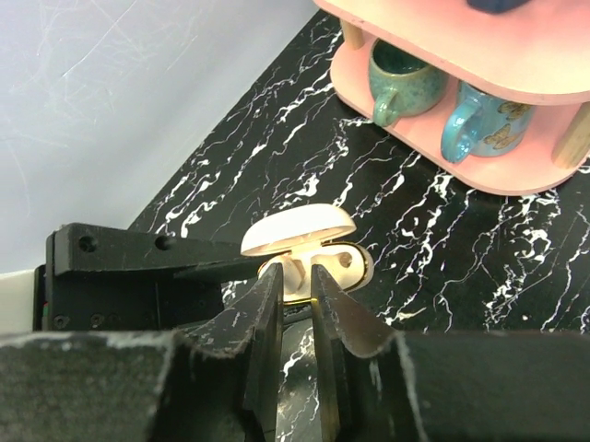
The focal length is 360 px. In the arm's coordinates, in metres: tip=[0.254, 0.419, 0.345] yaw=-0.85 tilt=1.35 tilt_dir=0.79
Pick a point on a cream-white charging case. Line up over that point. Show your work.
Cream-white charging case: pixel (298, 232)
Going straight down, the gripper lands at: (386, 358)
Gap right in the picture: about 0.002 m
Gap up in the picture: about 0.016 m
Picture right, in the arm's axes = (cos(yaw), sin(yaw)) = (cos(-0.85), sin(-0.85)) = (0.660, -0.751)
Picture up, in the arm's axes = (-sin(yaw), cos(yaw)) = (0.751, 0.660)
Move = gap right * picture right + gap up * picture up = 0.002 * (0.660, -0.751) + 0.016 * (0.751, 0.660) = (0.013, 0.009) m
New position = tip + move = (0.254, 0.419) + (0.013, 0.009) = (0.267, 0.428) m
Distance to move = sqrt(0.013^2 + 0.009^2) = 0.016 m
Lined up before the move (within 0.02 m)? 0.016 < 0.02, so yes
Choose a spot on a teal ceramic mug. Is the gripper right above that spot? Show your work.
Teal ceramic mug: pixel (407, 85)
Going straight down, the gripper lands at: (386, 358)
Gap right in the picture: about 0.075 m
Gap up in the picture: about 0.304 m
Picture right, in the arm's axes = (cos(yaw), sin(yaw)) = (cos(-0.85), sin(-0.85)) = (0.660, -0.751)
Picture up, in the arm's axes = (-sin(yaw), cos(yaw)) = (0.751, 0.660)
Move = gap right * picture right + gap up * picture up = 0.075 * (0.660, -0.751) + 0.304 * (0.751, 0.660) = (0.278, 0.144) m
New position = tip + move = (0.254, 0.419) + (0.278, 0.144) = (0.532, 0.563) m
Distance to move = sqrt(0.278^2 + 0.144^2) = 0.313 m
Lined up (within 0.02 m)? 0.313 >= 0.02, so no
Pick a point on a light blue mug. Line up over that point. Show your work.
Light blue mug: pixel (486, 126)
Going straight down, the gripper lands at: (386, 358)
Gap right in the picture: about 0.148 m
Gap up in the picture: about 0.223 m
Picture right, in the arm's axes = (cos(yaw), sin(yaw)) = (cos(-0.85), sin(-0.85)) = (0.660, -0.751)
Picture up, in the arm's axes = (-sin(yaw), cos(yaw)) = (0.751, 0.660)
Move = gap right * picture right + gap up * picture up = 0.148 * (0.660, -0.751) + 0.223 * (0.751, 0.660) = (0.265, 0.036) m
New position = tip + move = (0.254, 0.419) + (0.265, 0.036) = (0.519, 0.455) m
Distance to move = sqrt(0.265^2 + 0.036^2) = 0.267 m
Lined up before the move (within 0.02 m)? 0.267 >= 0.02, so no
